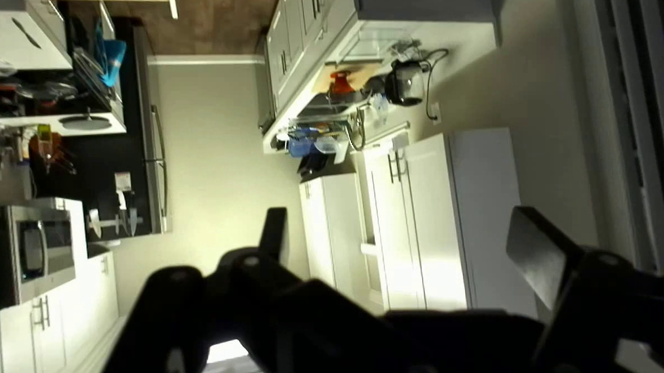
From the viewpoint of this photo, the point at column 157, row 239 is 375 cm away.
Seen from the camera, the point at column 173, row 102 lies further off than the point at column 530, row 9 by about 212 cm.
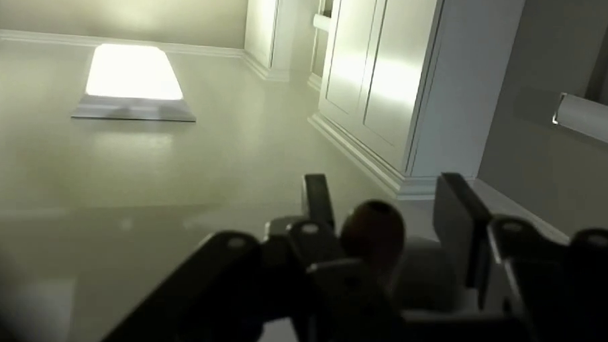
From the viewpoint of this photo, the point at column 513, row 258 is 11 cm away.
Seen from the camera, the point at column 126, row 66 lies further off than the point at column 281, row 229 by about 284 cm.
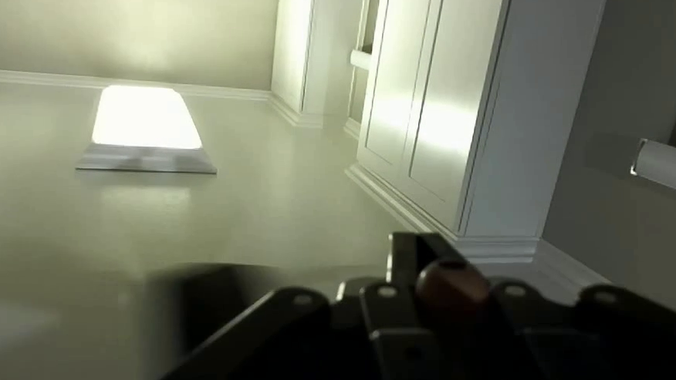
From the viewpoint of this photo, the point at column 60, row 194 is 207 cm away.
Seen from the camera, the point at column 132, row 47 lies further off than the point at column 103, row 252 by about 207 cm.
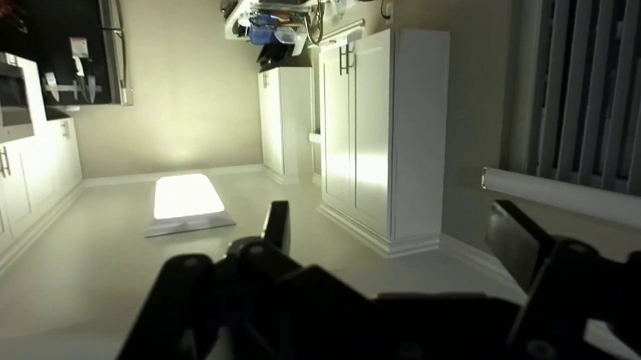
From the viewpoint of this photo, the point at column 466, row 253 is 201 cm away.
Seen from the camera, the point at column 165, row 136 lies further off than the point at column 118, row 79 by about 90 cm.
